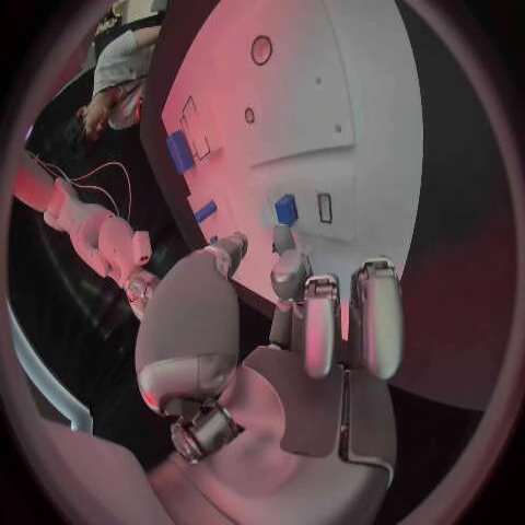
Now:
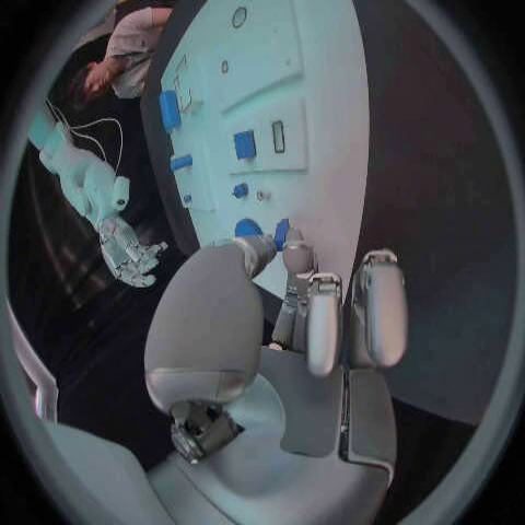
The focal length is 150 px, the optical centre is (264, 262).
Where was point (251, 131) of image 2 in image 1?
[291, 196]
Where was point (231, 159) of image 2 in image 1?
[267, 216]
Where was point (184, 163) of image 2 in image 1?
[208, 212]
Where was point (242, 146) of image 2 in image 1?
[286, 218]
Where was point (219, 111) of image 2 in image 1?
[247, 165]
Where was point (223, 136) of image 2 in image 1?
[255, 192]
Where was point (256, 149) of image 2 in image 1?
[298, 214]
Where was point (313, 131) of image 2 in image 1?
[361, 206]
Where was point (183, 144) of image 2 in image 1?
[202, 189]
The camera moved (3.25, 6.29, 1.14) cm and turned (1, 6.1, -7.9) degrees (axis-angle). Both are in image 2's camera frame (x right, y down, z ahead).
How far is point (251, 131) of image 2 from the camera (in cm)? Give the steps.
Match in image 1: (291, 196)
Lens distortion: too large to triangulate
Depth by eye: about 13.0 cm
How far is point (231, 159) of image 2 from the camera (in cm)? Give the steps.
Match in image 1: (267, 216)
Lens distortion: too large to triangulate
Depth by eye: about 17.1 cm
